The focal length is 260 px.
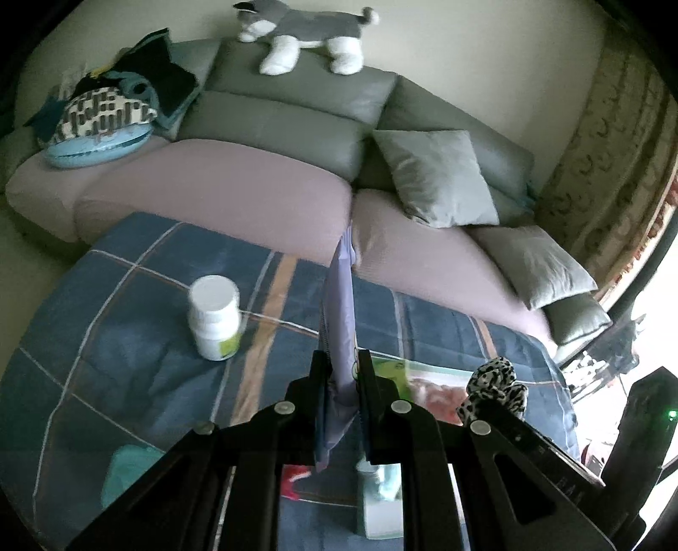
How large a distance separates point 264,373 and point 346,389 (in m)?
0.226

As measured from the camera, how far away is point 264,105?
0.774m

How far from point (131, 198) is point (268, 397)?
549mm

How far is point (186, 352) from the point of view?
0.271m

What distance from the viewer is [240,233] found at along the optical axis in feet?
1.538

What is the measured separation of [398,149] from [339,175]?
0.807 ft

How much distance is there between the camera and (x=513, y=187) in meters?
0.961

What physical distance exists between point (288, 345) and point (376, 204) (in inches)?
23.93

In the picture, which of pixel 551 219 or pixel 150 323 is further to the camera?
pixel 551 219

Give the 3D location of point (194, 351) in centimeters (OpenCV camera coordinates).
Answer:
(-17.4, 7.2, 27.8)

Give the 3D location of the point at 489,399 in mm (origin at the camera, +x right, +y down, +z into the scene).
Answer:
(109, 78, 152)

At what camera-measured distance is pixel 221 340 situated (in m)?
0.255

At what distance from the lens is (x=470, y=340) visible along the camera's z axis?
46.3 cm

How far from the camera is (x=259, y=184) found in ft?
2.026

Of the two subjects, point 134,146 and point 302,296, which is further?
point 134,146

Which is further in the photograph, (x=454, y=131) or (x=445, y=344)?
(x=454, y=131)

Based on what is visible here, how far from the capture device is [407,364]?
31.8 centimetres

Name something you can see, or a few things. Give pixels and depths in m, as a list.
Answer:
- sofa [271,127]: 0.785 m
